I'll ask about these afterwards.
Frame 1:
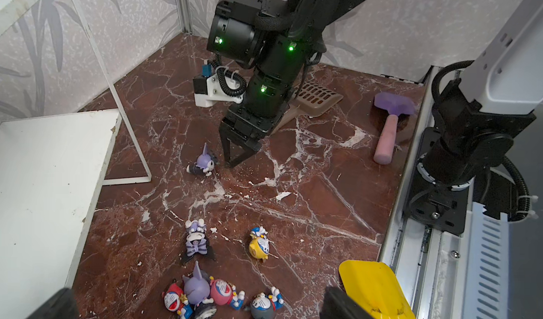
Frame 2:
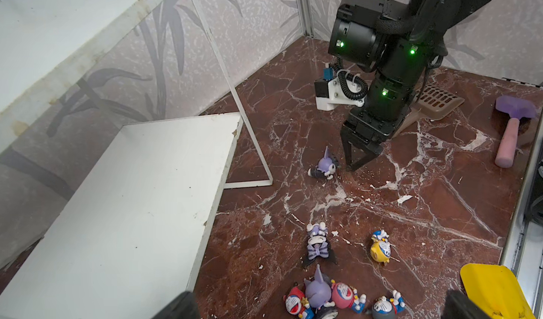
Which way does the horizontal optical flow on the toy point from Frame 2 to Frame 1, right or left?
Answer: left
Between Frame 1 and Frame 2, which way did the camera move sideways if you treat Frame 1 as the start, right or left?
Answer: left
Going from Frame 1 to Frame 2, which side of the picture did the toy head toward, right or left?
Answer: right
